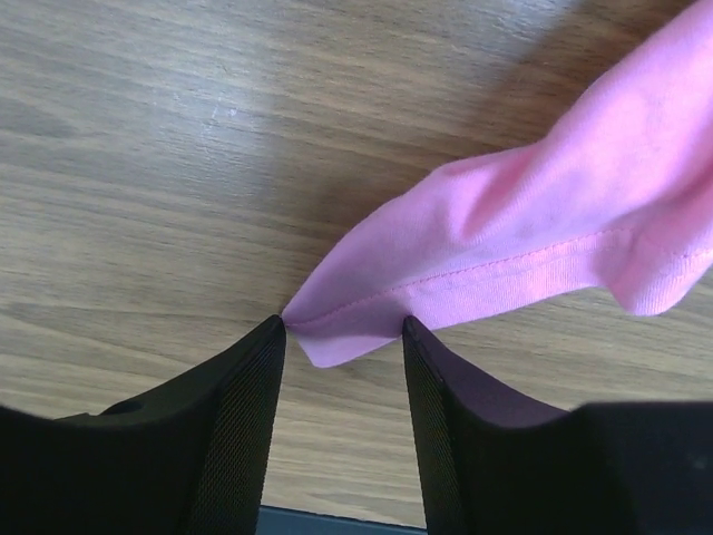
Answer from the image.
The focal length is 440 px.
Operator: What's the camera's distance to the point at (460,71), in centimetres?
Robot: Approximately 11 centimeters
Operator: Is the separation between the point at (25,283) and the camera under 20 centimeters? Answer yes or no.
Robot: Yes
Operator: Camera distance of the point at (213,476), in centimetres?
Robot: Approximately 8 centimeters
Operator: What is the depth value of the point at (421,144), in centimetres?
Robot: Approximately 12 centimeters
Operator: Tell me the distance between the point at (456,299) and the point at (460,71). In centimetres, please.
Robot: Approximately 6 centimeters
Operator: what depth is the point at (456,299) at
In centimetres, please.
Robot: Approximately 14 centimeters
